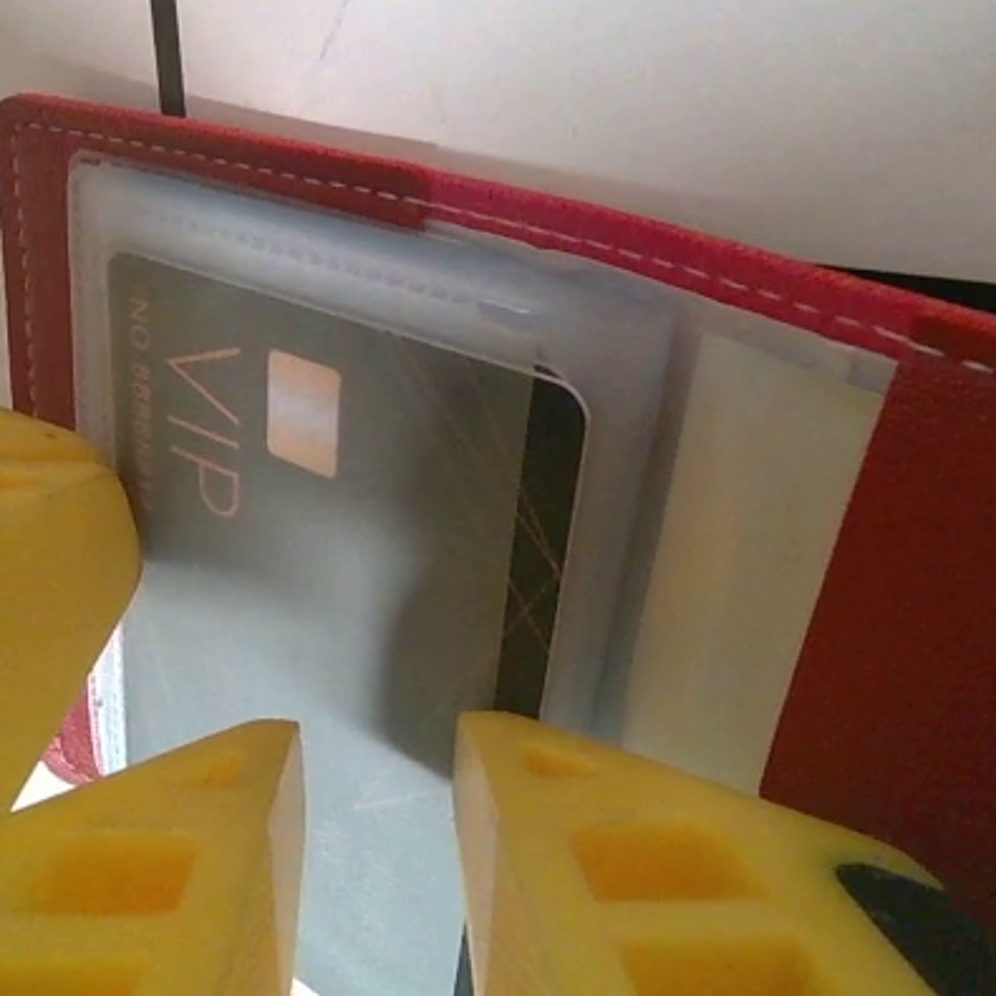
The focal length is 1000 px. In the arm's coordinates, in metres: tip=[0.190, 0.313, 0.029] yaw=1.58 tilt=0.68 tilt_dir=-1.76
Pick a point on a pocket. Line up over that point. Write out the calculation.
Pocket: at (387, 518)
Spot straight below the gripper: (432, 723)
Offset right in the picture ~ -0.005 m
Offset up in the picture ~ 0.022 m
Picture right, in the arm's axes = (cos(yaw), sin(yaw)) = (cos(1.58), sin(1.58)) = (-0.009, 1.000)
Picture up, in the arm's axes = (-sin(yaw), cos(yaw)) = (-1.000, -0.009)
Move = offset right * picture right + offset up * picture up = -0.005 * (-0.009, 1.000) + 0.022 * (-1.000, -0.009) = (-0.022, -0.005) m
Goal = tip + move = (0.190, 0.313) + (-0.022, -0.005) = (0.168, 0.308) m
Distance to move = sqrt((-0.022)**2 + (-0.005)**2) = 0.023 m
Lined up already (within 0.02 m)? 0.023 >= 0.02, so no
